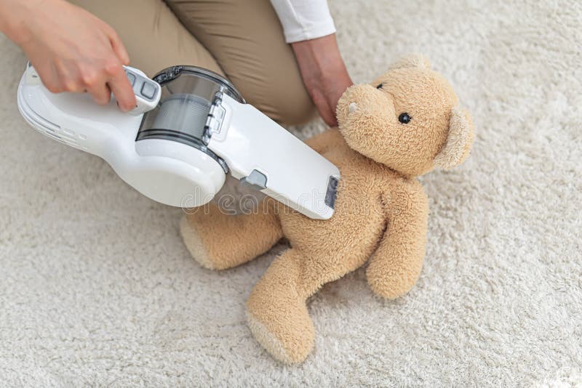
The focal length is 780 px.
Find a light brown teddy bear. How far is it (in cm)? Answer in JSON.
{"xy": [364, 206], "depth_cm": 102.9}
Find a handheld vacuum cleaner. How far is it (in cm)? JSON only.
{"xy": [186, 140], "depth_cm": 93.5}
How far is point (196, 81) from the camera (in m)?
0.964
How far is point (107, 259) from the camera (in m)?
1.142
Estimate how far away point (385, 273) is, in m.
1.040
